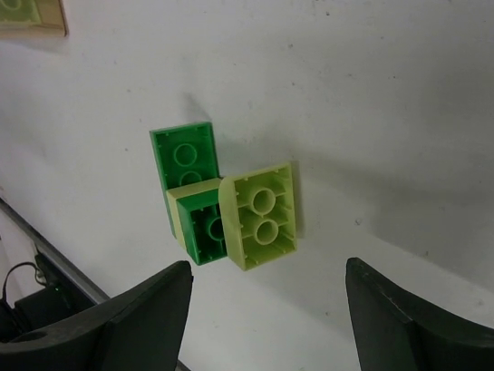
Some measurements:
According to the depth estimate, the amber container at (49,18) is 10.1 inches from the camera.
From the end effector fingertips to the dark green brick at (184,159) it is 3.5 inches.
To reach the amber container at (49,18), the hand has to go left.
